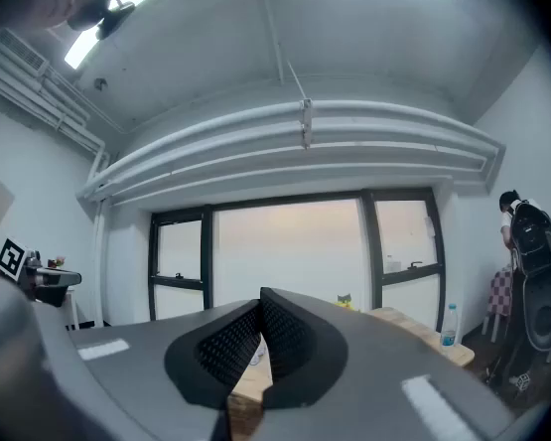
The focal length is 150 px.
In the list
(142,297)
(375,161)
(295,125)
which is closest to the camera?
(295,125)

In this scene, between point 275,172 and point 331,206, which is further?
point 331,206

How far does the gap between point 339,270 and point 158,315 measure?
2241 mm

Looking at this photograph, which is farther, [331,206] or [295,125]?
[331,206]

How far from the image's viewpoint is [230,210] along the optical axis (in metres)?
1.60

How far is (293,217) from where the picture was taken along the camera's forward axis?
1.49 metres

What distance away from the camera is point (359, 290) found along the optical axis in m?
1.26

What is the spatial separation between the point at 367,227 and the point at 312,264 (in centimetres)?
63.8

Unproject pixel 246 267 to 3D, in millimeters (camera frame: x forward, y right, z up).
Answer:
(1441, -286, -474)

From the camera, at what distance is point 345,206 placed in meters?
1.45

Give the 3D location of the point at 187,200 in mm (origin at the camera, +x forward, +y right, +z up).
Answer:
(1357, -883, 211)

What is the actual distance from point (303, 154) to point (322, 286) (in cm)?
118.5

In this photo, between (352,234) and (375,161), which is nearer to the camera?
(375,161)

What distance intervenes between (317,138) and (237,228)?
1.11 meters

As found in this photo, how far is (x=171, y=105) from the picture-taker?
4.663 ft

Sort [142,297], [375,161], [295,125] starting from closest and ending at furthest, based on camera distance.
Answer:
[295,125] < [375,161] < [142,297]

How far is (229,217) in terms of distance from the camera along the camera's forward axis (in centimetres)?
158.4

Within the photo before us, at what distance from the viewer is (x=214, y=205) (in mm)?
1559

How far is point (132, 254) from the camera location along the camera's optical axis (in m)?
1.30

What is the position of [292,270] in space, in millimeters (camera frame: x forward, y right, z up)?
(1381, 164, -476)

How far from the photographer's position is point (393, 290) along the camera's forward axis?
3.813 feet

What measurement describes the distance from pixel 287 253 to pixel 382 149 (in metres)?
1.27

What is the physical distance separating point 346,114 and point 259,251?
1.31 m
